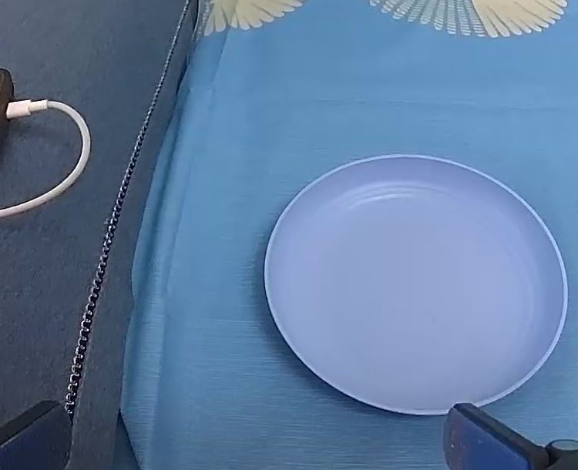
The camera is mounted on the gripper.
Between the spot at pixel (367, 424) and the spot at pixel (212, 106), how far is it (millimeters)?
approx. 310 mm

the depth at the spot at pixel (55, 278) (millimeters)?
approx. 301 mm

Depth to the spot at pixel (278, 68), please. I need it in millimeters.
approx. 537 mm

